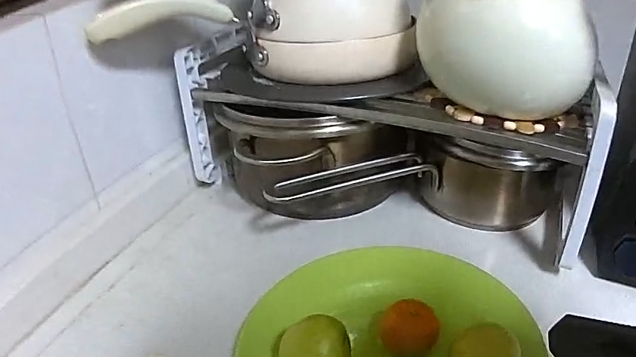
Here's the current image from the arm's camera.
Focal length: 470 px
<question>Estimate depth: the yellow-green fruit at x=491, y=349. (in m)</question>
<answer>0.272</answer>
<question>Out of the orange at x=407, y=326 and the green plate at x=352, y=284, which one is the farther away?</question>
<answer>green plate</answer>
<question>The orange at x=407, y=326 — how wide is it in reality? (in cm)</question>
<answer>4.2</answer>
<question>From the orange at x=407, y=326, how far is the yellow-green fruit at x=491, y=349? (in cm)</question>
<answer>6.2</answer>
